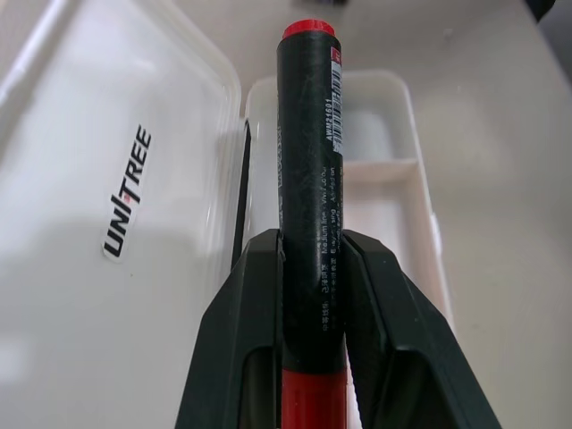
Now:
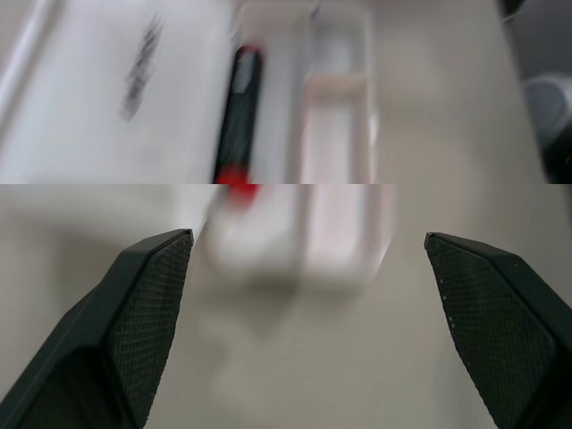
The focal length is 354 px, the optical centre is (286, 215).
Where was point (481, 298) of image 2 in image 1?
on the gripper
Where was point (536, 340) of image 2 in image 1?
on the gripper
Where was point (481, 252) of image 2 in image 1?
on the gripper
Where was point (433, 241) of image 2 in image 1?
on the gripper
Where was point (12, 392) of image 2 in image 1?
on the gripper
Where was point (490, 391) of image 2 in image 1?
on the gripper
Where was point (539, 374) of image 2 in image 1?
on the gripper
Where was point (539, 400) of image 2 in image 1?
on the gripper
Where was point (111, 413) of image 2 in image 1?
on the gripper
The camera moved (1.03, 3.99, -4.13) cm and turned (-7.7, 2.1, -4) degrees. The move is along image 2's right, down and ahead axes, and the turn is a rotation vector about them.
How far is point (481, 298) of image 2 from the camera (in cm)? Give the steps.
In image 1: it moves with the camera, so can't triangulate
Estimated depth: about 7.5 cm
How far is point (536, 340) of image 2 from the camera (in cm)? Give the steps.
In image 1: it moves with the camera, so can't triangulate
Estimated depth: about 6.0 cm
